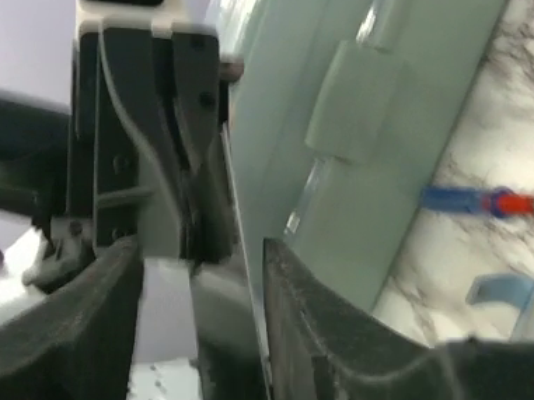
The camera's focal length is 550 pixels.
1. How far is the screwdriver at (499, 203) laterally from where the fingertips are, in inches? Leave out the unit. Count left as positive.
-7.8
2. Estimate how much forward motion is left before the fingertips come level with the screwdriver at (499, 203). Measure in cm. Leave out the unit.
15.3
